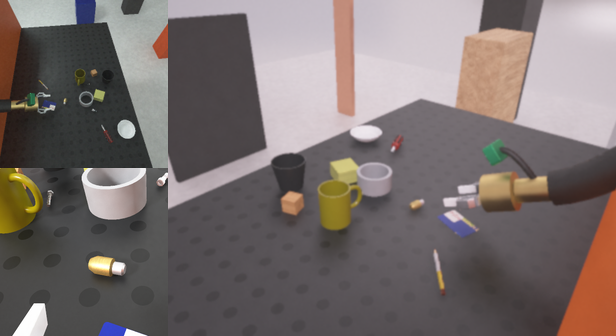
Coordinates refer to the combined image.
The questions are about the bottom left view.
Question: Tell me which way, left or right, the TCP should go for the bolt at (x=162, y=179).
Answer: right

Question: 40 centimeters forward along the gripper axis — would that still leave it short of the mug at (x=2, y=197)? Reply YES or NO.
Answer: NO

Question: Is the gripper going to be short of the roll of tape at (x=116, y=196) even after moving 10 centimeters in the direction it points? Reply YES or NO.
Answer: YES

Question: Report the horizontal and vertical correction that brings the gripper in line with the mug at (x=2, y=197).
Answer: 13.7 centimeters to the left; 5.0 centimeters up

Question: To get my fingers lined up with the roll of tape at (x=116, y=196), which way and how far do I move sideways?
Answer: 1.2 centimeters to the right

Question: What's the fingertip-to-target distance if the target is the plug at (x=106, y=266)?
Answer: 9.0 centimeters

